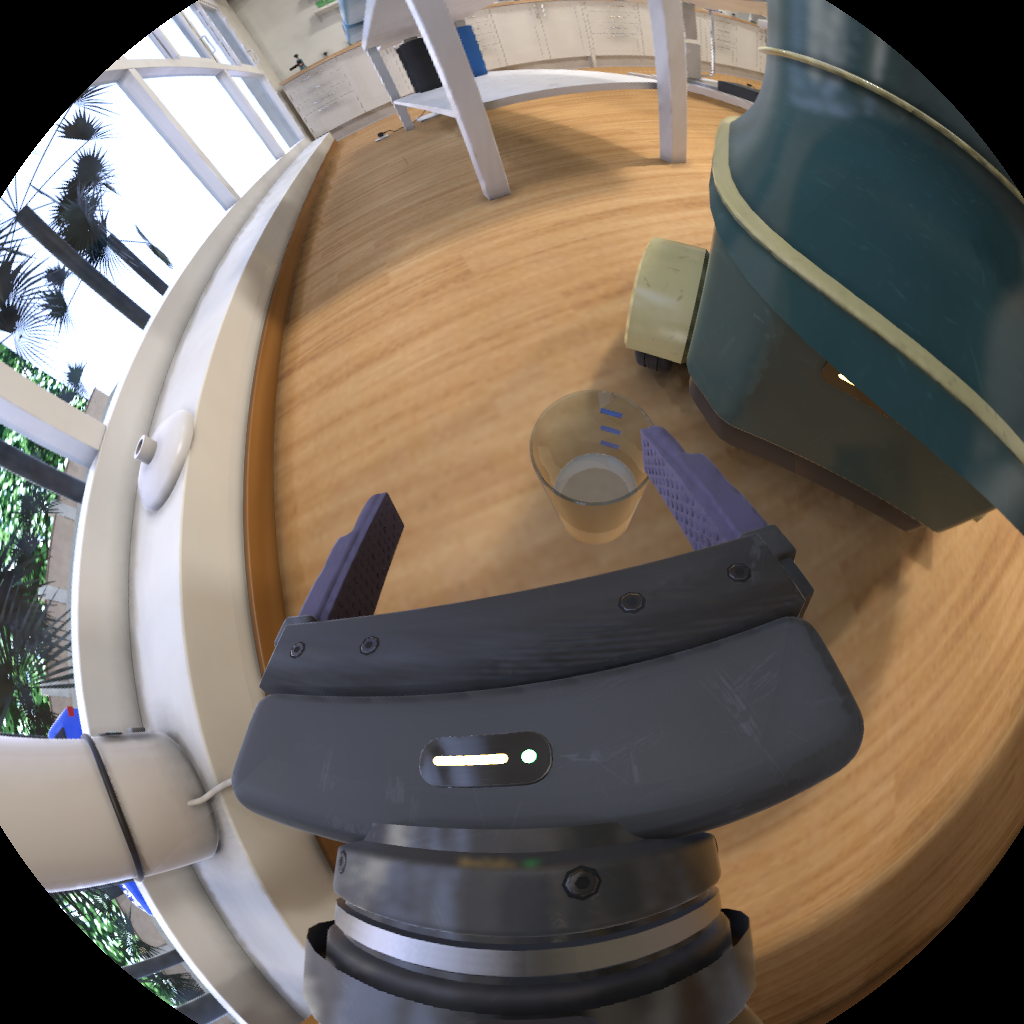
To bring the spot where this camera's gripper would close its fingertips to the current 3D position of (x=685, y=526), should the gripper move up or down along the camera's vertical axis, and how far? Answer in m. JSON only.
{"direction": "down", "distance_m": 0.019}

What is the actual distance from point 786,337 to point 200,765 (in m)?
0.556

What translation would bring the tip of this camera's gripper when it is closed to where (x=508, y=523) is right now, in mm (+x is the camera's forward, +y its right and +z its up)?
(197, -4, -25)

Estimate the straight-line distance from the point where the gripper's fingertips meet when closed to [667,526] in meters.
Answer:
0.217

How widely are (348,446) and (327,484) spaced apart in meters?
0.056

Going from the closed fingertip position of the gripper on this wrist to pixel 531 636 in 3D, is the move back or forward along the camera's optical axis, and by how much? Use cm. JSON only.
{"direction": "back", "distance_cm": 9.4}

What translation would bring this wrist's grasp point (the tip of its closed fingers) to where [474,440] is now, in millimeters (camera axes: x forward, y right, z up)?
(233, -42, 64)

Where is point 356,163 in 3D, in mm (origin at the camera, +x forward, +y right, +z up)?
(1035, -742, 1663)

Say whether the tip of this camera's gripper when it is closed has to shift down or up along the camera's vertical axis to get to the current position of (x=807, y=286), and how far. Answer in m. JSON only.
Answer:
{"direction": "up", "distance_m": 0.070}

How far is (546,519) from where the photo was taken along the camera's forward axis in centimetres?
34.2

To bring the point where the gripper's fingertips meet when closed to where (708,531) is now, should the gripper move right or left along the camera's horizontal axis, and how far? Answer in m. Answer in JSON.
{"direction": "right", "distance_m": 0.052}

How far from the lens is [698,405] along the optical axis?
0.285 meters

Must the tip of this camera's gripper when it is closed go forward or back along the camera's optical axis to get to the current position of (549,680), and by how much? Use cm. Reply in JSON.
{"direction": "back", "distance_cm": 10.0}

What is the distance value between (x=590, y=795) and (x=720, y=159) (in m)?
0.278

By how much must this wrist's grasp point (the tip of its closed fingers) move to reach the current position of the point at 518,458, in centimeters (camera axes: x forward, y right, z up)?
(21.5, 0.6, 4.1)

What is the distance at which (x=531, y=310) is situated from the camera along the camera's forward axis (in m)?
0.426

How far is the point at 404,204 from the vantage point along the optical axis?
652 millimetres

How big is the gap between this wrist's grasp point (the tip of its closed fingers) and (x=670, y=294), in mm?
226

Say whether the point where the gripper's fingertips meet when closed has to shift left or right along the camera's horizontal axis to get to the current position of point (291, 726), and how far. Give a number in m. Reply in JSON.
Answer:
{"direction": "left", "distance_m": 0.042}

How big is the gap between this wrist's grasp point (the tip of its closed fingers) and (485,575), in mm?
203
